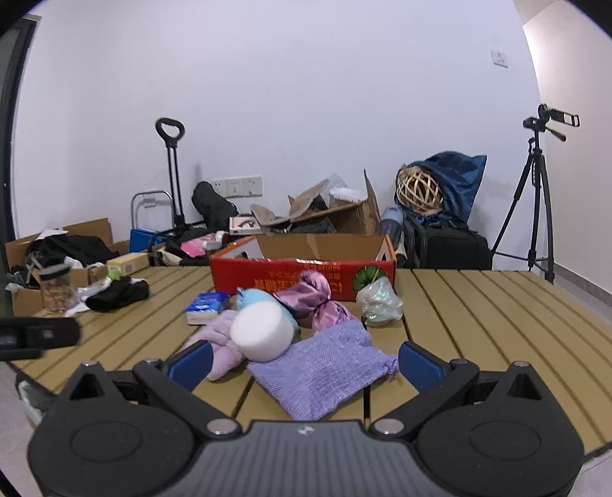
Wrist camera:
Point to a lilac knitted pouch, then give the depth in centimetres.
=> (325, 369), 25.1 cm
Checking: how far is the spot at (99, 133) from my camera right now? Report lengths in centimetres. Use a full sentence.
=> The spot at (99, 133) has a depth from the camera of 123.4 cm.
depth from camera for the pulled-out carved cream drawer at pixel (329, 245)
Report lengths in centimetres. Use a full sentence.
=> I can't spot any pulled-out carved cream drawer.
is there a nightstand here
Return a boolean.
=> False
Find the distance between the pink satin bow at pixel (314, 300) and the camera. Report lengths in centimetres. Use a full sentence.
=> Seen from the camera, the pink satin bow at pixel (314, 300) lies at a depth of 36.8 cm.
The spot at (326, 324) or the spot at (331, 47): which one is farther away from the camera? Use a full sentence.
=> Of the spot at (326, 324) and the spot at (331, 47), the one sitting further away is the spot at (331, 47).
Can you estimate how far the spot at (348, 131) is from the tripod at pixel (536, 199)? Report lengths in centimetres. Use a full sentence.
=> The vector from the tripod at pixel (536, 199) to the spot at (348, 131) has a length of 83.0 cm.
